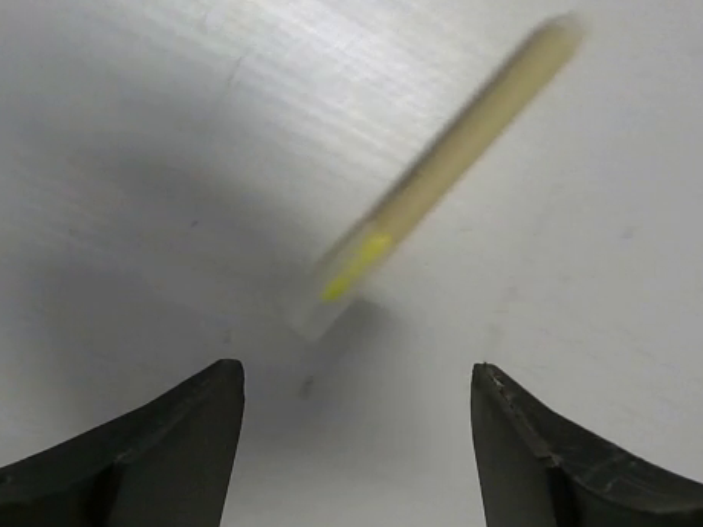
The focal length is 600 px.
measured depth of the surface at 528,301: 19.9 cm.
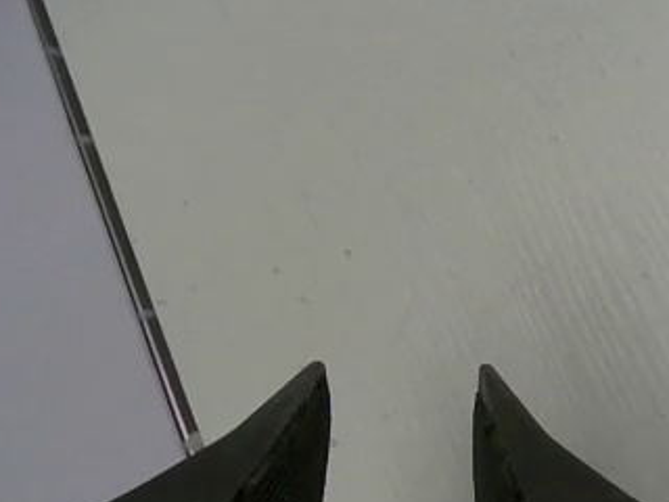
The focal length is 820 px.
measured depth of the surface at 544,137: 29.5 cm.
